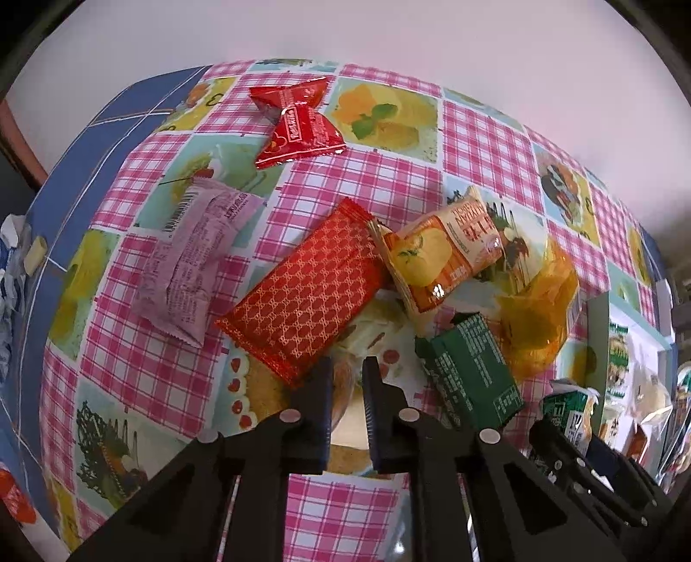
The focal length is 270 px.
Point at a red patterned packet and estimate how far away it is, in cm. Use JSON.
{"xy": [291, 317], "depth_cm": 14.4}
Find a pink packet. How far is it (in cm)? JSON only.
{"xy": [173, 295], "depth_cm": 12.1}
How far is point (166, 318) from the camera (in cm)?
12.4
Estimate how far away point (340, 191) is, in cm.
18.9
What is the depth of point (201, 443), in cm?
5.8
